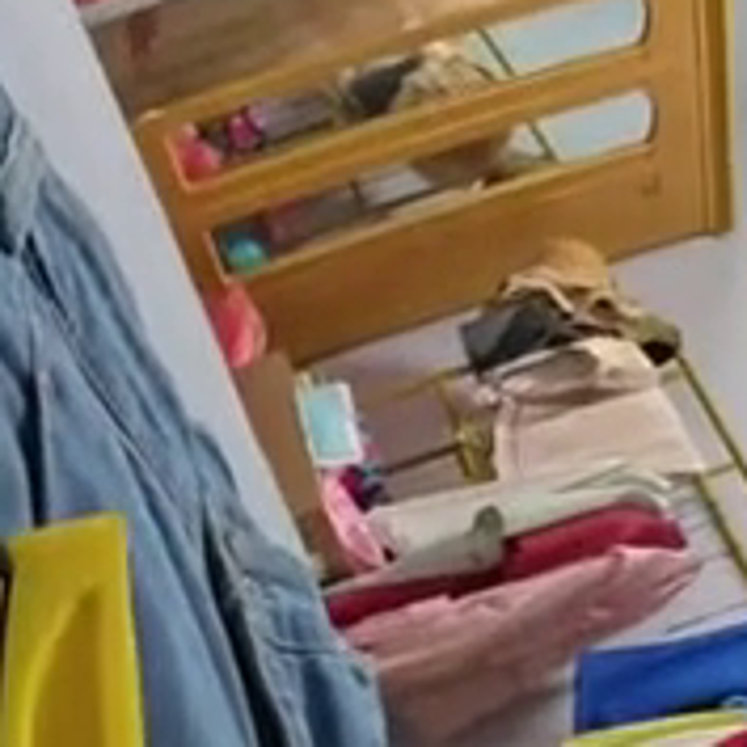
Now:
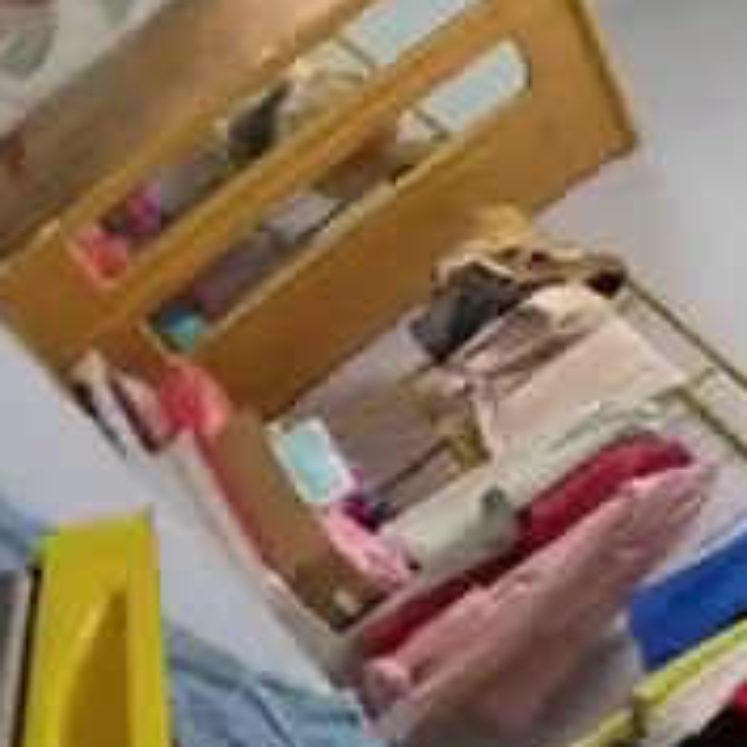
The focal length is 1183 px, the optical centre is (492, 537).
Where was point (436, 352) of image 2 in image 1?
[477, 360]
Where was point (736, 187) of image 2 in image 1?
out of view
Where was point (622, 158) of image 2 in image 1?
[711, 237]
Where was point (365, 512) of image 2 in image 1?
[360, 488]
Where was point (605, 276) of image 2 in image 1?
[659, 343]
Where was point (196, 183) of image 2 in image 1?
[302, 122]
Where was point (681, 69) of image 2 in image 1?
out of view
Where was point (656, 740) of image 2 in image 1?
out of view
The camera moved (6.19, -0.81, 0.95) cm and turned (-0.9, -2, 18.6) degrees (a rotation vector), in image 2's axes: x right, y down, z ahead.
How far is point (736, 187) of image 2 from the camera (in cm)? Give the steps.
Match in image 1: out of view, so can't triangulate
Estimated depth ≈ 365.1 cm
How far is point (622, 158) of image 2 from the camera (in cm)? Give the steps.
Match in image 1: (711, 237)
Lens distortion: too large to triangulate
Estimated depth ≈ 388.3 cm
